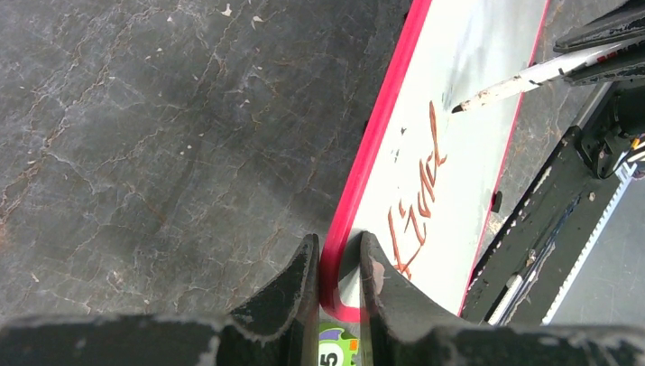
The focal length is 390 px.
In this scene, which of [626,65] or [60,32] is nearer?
[626,65]

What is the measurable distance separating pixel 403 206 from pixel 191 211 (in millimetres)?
198

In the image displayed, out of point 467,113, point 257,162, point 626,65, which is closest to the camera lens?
point 626,65

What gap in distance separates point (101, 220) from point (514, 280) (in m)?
0.42

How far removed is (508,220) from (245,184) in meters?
0.30

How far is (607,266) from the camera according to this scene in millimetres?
498

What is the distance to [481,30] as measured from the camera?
8.42 inches

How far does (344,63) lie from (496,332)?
0.36 meters

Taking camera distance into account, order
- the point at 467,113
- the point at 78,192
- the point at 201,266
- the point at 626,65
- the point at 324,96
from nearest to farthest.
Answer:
the point at 626,65, the point at 467,113, the point at 78,192, the point at 201,266, the point at 324,96

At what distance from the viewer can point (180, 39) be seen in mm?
317

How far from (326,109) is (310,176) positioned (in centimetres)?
6.3

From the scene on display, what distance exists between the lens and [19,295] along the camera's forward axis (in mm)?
270

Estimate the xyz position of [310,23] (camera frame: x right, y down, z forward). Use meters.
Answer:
(-0.010, -0.144, 0.359)

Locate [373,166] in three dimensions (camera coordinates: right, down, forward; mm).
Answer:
(18, -6, 137)

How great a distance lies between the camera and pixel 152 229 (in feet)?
0.99

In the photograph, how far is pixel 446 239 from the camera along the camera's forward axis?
258 millimetres

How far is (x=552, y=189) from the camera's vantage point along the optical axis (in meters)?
0.46

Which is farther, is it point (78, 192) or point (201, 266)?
point (201, 266)

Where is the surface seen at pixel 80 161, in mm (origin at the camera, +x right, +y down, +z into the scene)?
(-172, -15, 288)

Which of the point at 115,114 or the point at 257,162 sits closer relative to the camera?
the point at 115,114

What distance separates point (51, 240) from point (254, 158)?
0.506 ft

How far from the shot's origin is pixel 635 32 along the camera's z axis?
14.8cm

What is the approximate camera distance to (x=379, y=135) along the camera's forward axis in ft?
0.45
